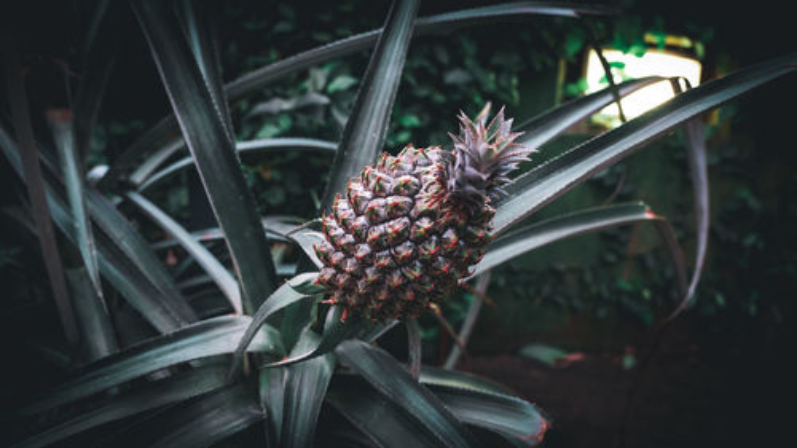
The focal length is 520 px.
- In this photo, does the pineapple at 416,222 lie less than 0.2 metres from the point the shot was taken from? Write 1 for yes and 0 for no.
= 0
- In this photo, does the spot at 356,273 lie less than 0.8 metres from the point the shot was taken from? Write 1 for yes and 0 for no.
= 1
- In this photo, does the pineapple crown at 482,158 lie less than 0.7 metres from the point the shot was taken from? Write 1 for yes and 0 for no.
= 1
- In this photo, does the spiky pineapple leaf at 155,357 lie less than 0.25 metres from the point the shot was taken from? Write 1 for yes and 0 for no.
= 0
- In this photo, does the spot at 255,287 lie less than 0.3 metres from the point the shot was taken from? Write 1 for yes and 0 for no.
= 0
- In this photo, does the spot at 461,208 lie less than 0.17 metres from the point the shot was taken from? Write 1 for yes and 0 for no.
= 0
